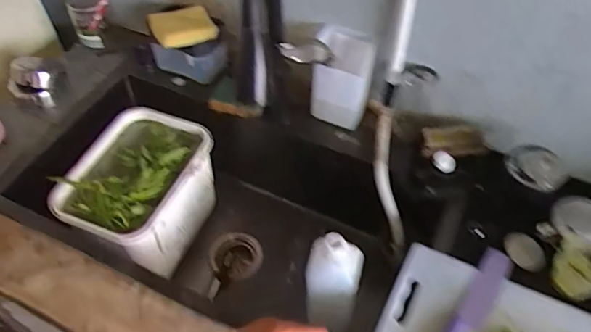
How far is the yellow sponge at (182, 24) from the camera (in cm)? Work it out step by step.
Opposite edges: (151, 34), (213, 22)
Physical size: about 12.2 cm
Size in pixels = sqrt((213 - 151)^2 + (34 - 22)^2) = 63 px
Focal length: about 500 px
Distance = focal length * physical size / size in pixels = 500 * 12.2 / 63 = 96.8 cm
